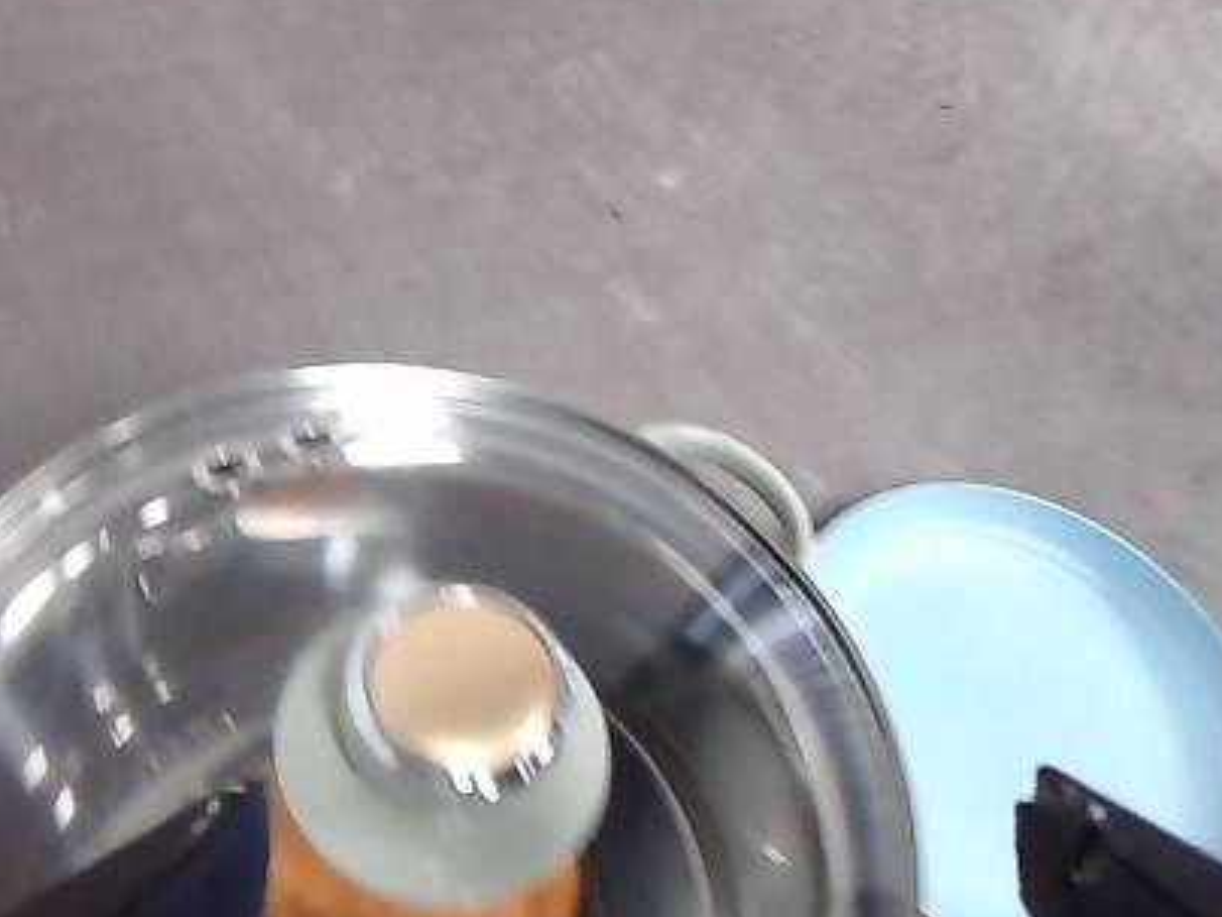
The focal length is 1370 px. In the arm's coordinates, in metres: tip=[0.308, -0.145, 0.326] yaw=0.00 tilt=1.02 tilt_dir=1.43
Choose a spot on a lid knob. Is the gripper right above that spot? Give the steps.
Lid knob: pixel (440, 736)
Spot straight below the gripper: below the image
Offset right in the image ≈ -0.015 m
Offset up in the image ≈ 0.075 m
Image right, in the arm's axes = (cos(yaw), sin(yaw)) = (cos(0.00), sin(0.00)) = (1.000, 0.000)
Image up, in the arm's axes = (-sin(yaw), cos(yaw)) = (0.000, 1.000)
Move = offset right · image right + offset up · image up = -0.015 · (1.000, 0.000) + 0.075 · (0.000, 1.000) = (-0.015, 0.075) m
Goal = tip + move = (0.308, -0.145) + (-0.015, 0.075) = (0.293, -0.070) m
Length of the move = √((-0.015)² + 0.075²) = 0.076 m
Lined up (within 0.02 m)? 0.076 ≥ 0.02, so no
